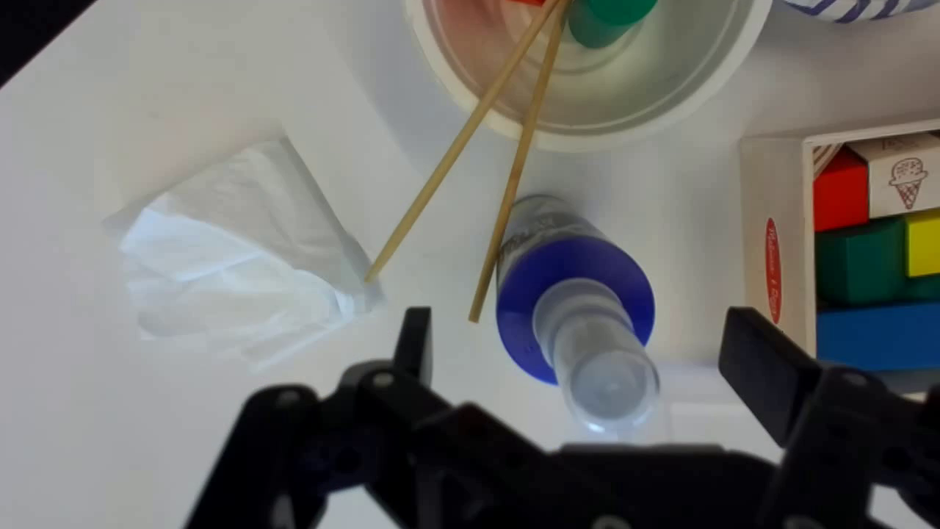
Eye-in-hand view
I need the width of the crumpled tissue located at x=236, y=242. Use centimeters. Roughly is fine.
13 cm
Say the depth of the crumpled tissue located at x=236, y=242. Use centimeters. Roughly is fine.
29 cm
